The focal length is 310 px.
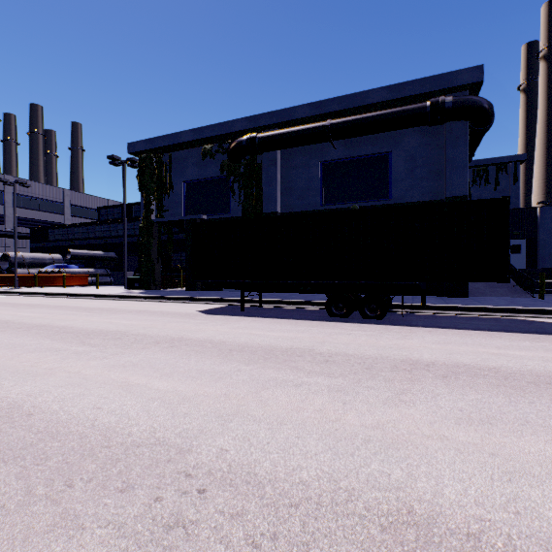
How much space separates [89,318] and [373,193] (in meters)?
14.6

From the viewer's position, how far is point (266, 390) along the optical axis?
13.2 feet

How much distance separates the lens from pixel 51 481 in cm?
231

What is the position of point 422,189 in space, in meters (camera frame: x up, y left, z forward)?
(4.49, -7.62, 15.98)

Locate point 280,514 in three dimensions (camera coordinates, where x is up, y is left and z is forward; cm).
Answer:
(-151, -3, 196)

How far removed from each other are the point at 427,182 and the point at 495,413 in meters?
15.1

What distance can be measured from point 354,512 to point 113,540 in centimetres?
144

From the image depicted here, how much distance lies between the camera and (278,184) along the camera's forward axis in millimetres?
18974

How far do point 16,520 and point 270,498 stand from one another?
1.57 metres

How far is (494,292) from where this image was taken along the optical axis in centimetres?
1606

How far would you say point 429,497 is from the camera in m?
2.09

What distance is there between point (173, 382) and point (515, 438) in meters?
3.94

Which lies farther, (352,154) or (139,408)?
(352,154)

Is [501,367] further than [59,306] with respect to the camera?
No

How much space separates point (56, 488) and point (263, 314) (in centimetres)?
906

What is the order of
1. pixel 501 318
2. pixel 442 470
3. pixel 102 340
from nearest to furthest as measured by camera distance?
1. pixel 442 470
2. pixel 102 340
3. pixel 501 318

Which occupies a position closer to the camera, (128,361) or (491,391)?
(491,391)

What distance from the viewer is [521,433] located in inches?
114

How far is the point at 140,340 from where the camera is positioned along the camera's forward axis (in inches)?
277

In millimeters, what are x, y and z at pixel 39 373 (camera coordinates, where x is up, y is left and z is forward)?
(-1487, 3593, 4783)

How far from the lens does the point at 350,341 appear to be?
6.77 metres

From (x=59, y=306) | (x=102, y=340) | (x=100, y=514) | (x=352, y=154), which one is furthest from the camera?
(x=352, y=154)

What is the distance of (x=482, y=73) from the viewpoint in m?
13.9
